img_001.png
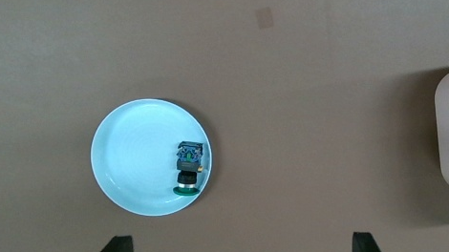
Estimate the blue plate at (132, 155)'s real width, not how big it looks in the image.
18.7 centimetres.

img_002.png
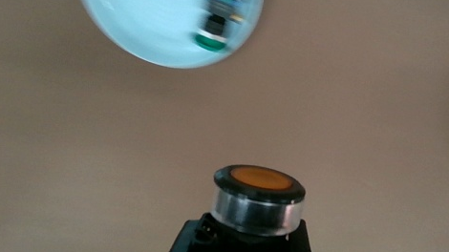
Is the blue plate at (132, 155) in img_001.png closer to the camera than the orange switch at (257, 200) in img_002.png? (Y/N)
N.

